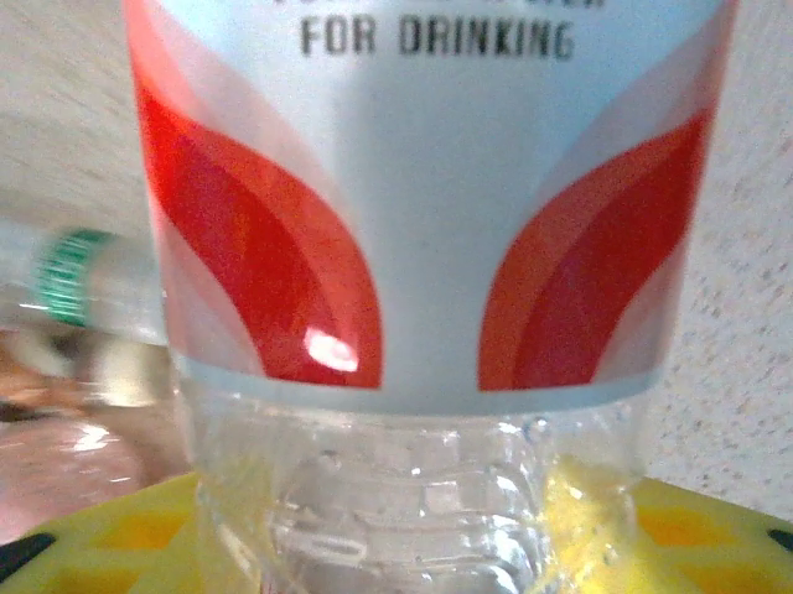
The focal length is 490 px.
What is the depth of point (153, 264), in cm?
17.8
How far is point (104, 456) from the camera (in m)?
0.198
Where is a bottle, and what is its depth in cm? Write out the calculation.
Pixel: (76, 277)
Opposite edges: (77, 324), (89, 229)
Size in pixels = sqrt((89 - 77)^2 + (324 - 229)^2) = 96 px
Actual size: about 3.6 cm
Distance = focal length * actual size / size in pixels = 490 * 3.6 / 96 = 18.4 cm
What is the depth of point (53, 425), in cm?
19.2
